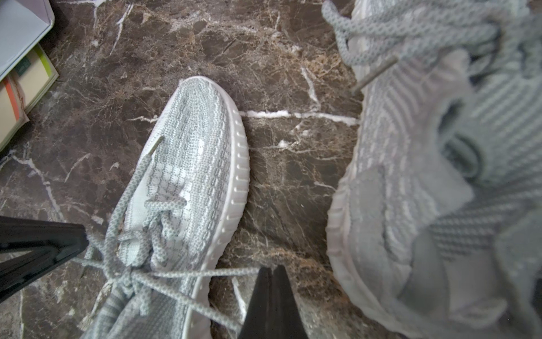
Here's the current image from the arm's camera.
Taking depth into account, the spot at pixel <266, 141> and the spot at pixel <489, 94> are 12 cm apart.
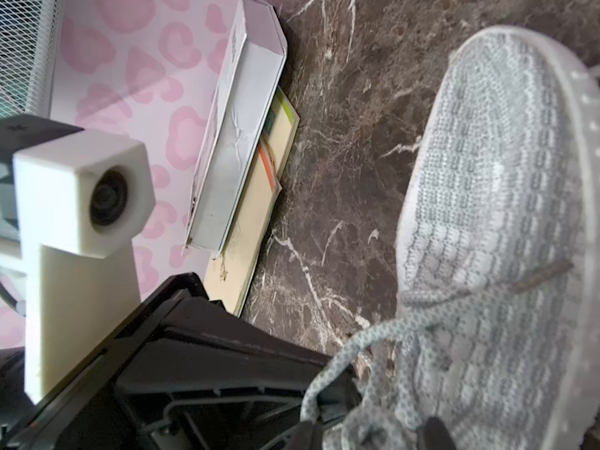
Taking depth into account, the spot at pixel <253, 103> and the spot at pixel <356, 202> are 20 cm apart.
